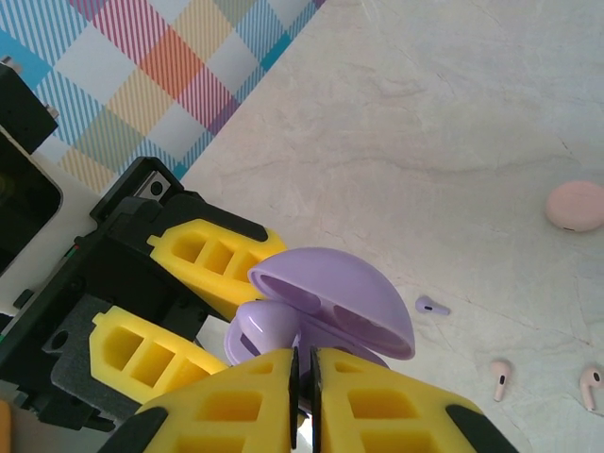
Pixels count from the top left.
In the gripper frame, the vertical correction needed to align with the pinkish-beige earbud at 500,367 is 7.3 inches down.
In the gripper frame, the vertical correction needed to align with the case lid is 0.8 inches up.
Horizontally, the purple earbud at 425,304 is offset from the gripper to the right.
The pinkish-beige earbud at 500,367 lies to the gripper's right.
